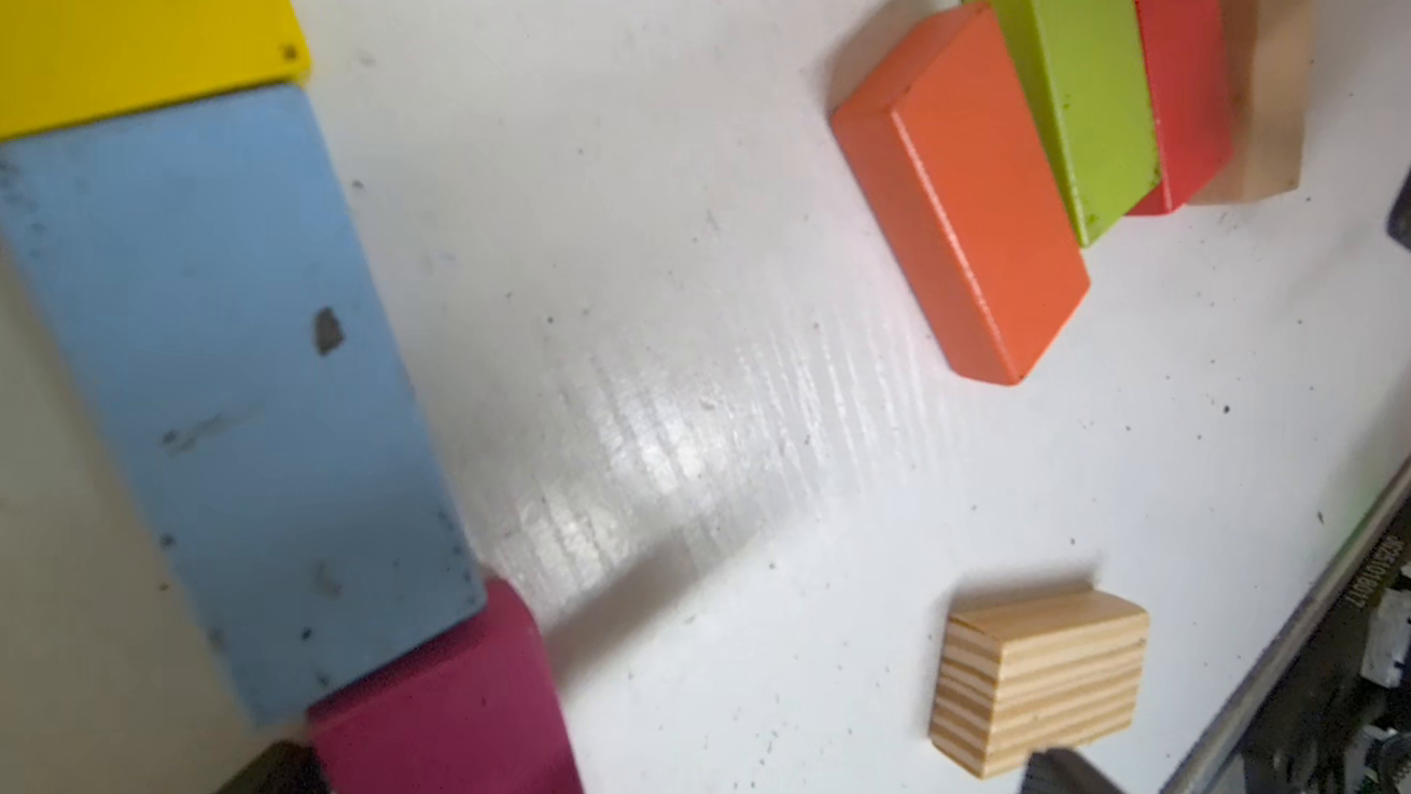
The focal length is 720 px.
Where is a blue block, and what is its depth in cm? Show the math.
Location: (172, 221)
Endpoints: (130, 116), (376, 668)
Apparent size = sqrt((376 - 130)^2 + (668 - 116)^2) = 604 px
Physical size ≈ 6.0 cm
Distance from the camera = focal length * physical size / apparent size = 720 * 6.0 / 604 = 7.2 cm
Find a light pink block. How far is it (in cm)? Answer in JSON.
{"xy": [438, 741], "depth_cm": 9.1}
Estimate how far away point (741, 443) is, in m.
0.12
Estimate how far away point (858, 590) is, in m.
0.15
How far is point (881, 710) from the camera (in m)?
0.15
